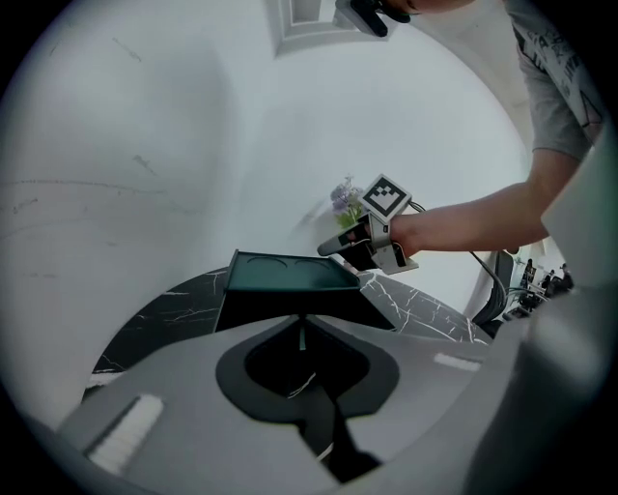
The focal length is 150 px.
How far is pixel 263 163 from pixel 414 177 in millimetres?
617

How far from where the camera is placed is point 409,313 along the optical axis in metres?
0.308

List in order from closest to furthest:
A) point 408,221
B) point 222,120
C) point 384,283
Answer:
point 408,221 < point 222,120 < point 384,283

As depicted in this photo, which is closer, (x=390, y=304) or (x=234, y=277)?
(x=234, y=277)

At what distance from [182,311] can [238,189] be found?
1.424 ft

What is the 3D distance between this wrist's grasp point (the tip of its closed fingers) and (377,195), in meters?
0.202

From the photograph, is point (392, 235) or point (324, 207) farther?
point (324, 207)

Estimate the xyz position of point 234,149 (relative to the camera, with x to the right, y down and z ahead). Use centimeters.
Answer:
(-23.3, -30.4, 37.9)

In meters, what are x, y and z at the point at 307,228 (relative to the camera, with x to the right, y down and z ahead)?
(-0.003, -0.067, 0.557)

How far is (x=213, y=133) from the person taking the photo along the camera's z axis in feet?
0.860

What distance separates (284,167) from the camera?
0.494 metres

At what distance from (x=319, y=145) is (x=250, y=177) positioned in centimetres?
28.2

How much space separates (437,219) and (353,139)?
18.23 inches

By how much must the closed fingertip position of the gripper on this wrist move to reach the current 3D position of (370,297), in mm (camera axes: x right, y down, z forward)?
(164, 89, 263)

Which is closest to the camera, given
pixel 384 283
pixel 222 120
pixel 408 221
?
pixel 408 221

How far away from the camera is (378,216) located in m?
0.213

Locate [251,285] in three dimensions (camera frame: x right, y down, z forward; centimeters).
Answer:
(-8.8, 6.1, 21.2)

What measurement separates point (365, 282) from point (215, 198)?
0.532 meters

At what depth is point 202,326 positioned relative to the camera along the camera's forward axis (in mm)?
179

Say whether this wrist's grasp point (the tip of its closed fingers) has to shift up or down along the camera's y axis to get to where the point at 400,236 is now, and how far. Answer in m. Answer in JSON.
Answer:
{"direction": "up", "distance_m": 0.069}

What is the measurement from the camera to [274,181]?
19.88 inches

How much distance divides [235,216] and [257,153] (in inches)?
9.92

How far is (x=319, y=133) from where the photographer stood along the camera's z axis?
0.464 m

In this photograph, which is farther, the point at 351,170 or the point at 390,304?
the point at 351,170

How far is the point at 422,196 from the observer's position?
0.519 meters

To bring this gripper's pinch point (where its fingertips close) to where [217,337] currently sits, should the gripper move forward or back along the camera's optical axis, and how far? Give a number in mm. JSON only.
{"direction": "back", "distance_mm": 45}

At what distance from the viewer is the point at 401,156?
0.483 m
